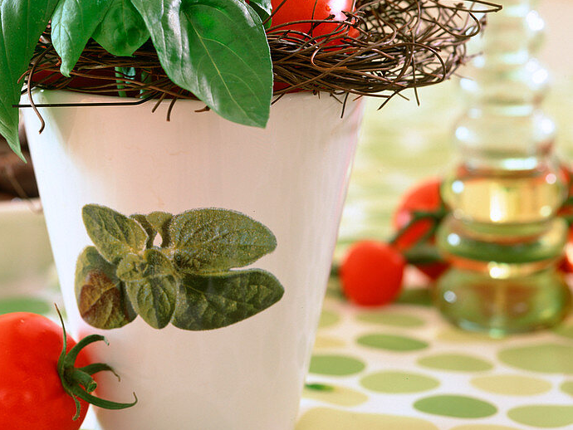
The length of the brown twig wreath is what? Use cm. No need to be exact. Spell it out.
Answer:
Seventeen centimetres
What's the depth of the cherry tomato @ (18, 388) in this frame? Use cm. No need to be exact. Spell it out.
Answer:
Fifty-nine centimetres
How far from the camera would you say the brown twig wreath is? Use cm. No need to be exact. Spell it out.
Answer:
Fifty-seven centimetres
